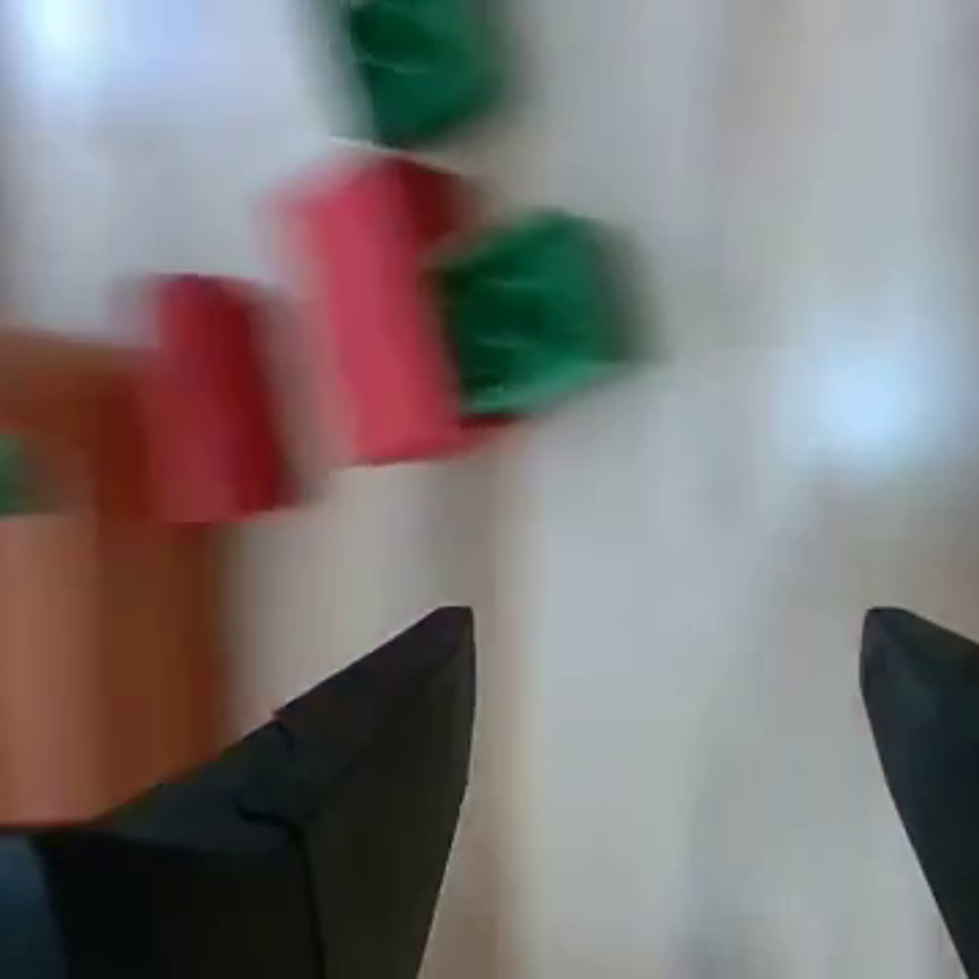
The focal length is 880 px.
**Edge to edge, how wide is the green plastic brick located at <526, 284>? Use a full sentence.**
The physical width of the green plastic brick located at <526, 284> comes out to 3.5 cm.

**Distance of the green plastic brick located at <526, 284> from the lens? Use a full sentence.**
Measured from the camera, the green plastic brick located at <526, 284> is 17.8 cm away.

